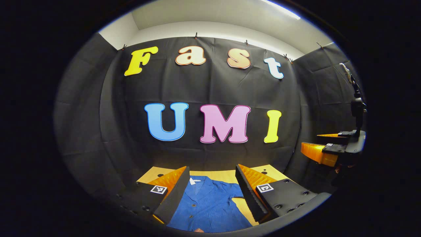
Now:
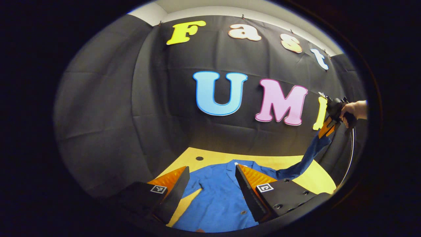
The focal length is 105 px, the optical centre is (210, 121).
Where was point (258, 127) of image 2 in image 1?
[205, 148]
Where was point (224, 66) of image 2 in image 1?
[168, 97]
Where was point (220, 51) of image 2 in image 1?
[165, 82]
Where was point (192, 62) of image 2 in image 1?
[143, 95]
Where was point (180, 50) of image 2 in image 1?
[134, 82]
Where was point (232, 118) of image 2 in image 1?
[181, 142]
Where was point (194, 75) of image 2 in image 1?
[145, 108]
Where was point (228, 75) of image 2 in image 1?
[172, 106]
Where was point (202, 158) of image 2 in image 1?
[161, 176]
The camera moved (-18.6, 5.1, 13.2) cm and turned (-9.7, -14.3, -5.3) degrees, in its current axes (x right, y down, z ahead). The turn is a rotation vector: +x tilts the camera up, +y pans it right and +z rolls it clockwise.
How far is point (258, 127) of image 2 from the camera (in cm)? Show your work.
Same point in image 1: (205, 148)
Lens distortion: too large to triangulate
Depth by eye ≈ 65.0 cm
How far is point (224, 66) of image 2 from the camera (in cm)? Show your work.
Same point in image 1: (168, 97)
Lens distortion: too large to triangulate
Depth by eye ≈ 56.3 cm
